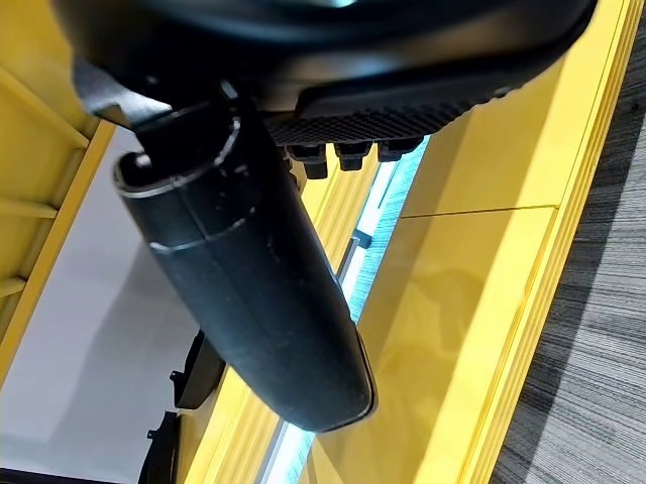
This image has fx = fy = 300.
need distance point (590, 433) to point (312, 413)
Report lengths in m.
0.73 meters
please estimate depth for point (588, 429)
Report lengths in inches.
22 inches
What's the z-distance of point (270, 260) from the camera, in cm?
6 centimeters
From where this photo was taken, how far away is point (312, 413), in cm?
8 centimeters
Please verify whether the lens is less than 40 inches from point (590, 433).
yes
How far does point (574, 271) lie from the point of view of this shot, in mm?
657 millimeters
